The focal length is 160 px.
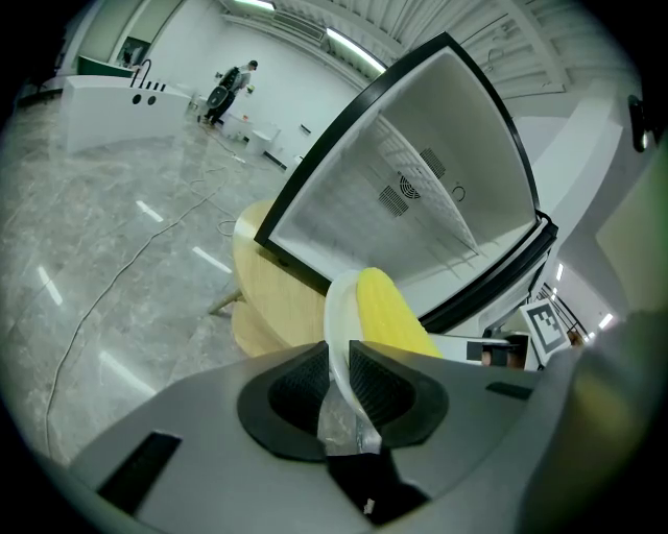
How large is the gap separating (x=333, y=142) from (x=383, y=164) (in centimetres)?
24.3

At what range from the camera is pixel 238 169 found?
1836mm

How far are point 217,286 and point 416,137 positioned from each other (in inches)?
45.45

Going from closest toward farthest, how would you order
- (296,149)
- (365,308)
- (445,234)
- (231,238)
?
(365,308) < (445,234) < (231,238) < (296,149)

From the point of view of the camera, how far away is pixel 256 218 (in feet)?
1.125

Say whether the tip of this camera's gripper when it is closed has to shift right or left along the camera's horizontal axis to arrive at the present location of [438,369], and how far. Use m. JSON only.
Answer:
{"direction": "right", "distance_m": 0.037}

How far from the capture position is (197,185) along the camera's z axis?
1.150 meters

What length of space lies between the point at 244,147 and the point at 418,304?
3895mm

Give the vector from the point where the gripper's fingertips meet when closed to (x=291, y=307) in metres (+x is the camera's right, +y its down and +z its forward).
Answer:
(-0.083, 0.018, 0.152)

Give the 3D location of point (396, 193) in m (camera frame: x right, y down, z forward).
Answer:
(0.166, -0.199, 0.396)

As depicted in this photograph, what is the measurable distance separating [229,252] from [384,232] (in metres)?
1.094

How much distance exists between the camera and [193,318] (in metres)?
0.628

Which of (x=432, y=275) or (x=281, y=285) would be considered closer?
(x=281, y=285)

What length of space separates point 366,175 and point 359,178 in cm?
2.1

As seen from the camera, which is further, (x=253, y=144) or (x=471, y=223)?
(x=253, y=144)

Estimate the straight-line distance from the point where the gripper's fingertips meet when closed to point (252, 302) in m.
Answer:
0.169

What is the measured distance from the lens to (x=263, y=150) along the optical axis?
2643 mm

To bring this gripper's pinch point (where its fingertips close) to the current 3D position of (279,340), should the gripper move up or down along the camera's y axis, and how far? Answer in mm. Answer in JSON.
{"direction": "down", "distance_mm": 57}

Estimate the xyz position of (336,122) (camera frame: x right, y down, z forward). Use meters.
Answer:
(0.001, -0.183, 0.160)

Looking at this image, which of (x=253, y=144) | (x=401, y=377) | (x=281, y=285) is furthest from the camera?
(x=253, y=144)

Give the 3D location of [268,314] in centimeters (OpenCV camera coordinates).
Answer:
(-10.1, 7.3, 22.2)

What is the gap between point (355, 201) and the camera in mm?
417

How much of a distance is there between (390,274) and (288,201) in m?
0.418

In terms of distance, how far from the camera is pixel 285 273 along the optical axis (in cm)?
30.3

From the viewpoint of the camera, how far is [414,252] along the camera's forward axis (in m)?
0.483

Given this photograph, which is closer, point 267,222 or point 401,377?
point 401,377

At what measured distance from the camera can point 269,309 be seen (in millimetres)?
230
